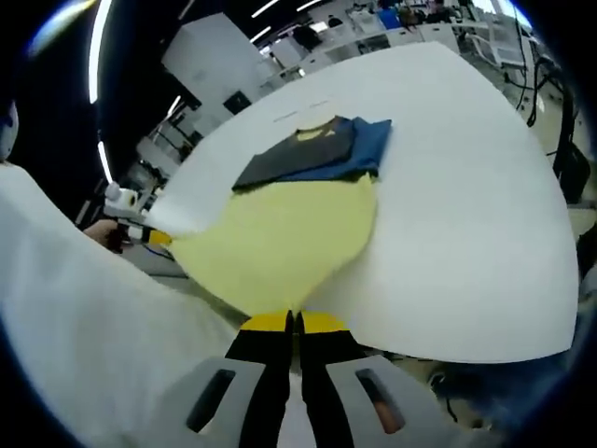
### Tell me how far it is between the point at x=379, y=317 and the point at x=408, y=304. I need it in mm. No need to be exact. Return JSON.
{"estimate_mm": 30}

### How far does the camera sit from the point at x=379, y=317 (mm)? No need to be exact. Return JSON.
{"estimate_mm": 160}

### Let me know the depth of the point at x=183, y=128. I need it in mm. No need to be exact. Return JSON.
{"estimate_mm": 4139}

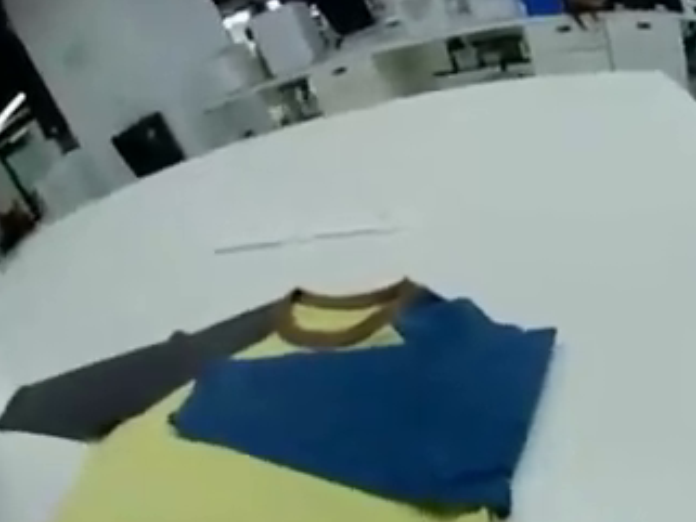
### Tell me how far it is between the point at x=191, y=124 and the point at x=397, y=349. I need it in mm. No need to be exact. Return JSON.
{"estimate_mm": 3036}

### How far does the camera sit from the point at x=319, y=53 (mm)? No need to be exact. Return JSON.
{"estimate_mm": 2515}

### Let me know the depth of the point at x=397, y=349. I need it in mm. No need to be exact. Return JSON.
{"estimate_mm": 340}

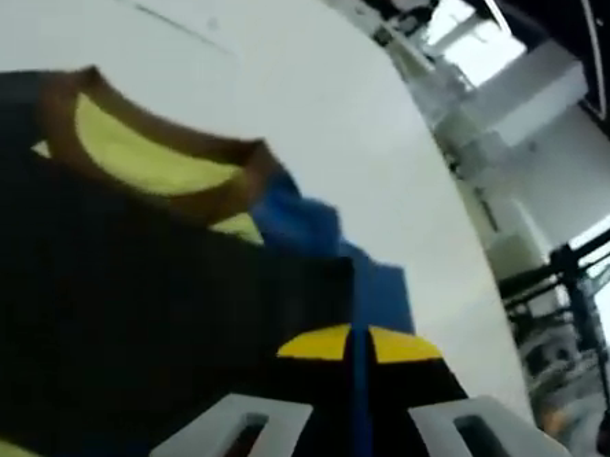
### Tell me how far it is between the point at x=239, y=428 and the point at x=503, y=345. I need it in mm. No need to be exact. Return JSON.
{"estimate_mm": 388}

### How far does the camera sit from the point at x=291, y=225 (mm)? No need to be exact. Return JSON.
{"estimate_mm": 168}

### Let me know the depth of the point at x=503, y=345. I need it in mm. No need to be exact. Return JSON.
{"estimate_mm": 304}

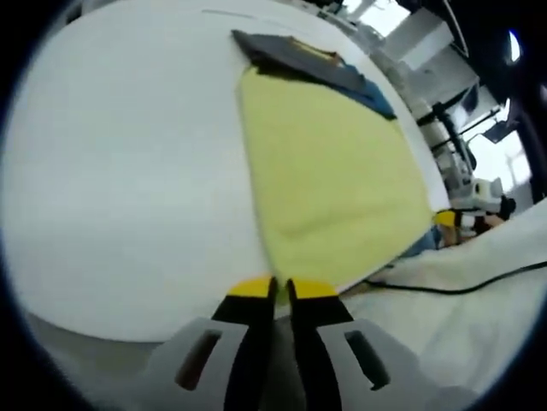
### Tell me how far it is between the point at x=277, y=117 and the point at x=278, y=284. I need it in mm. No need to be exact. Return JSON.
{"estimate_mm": 152}

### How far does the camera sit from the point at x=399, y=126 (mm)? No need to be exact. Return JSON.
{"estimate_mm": 335}

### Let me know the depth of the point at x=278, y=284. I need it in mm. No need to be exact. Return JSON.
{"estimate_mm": 119}

